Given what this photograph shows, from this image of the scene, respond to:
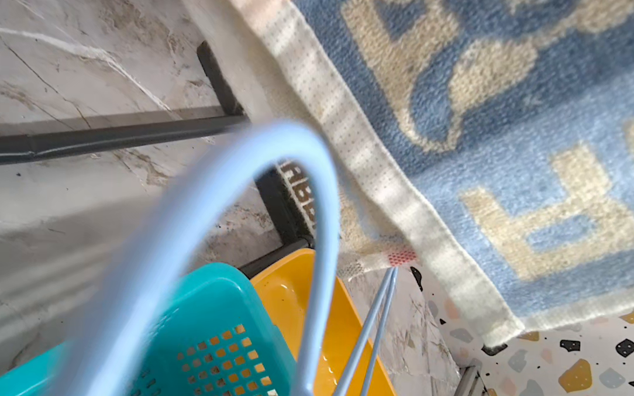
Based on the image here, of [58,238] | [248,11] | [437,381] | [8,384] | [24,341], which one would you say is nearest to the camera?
[248,11]

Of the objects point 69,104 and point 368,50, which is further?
point 69,104

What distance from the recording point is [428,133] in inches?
4.76

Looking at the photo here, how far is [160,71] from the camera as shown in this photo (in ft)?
1.444

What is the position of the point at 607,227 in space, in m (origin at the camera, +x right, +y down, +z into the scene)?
(0.080, 0.008, 0.116)

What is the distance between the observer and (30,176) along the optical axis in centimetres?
29.4

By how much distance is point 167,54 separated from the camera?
45.9cm

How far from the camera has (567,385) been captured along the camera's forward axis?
687 millimetres

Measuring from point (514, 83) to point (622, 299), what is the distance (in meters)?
0.072

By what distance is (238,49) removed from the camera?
0.474ft

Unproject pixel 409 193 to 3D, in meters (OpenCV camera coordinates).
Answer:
(0.029, -0.001, 0.131)

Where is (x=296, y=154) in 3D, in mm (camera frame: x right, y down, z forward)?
(-4, -6, 64)

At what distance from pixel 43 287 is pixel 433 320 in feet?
2.037

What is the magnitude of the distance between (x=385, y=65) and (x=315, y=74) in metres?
0.021

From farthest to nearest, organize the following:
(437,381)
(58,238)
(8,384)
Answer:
(437,381), (58,238), (8,384)

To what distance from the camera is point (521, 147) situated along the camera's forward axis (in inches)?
4.46

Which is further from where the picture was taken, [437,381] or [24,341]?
[437,381]

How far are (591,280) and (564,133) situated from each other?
0.047 metres

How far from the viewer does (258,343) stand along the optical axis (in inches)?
10.89

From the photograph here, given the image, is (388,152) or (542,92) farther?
(388,152)

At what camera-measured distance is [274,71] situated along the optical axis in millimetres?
140

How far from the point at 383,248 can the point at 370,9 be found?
0.262ft

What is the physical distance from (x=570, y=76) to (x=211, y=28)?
112mm
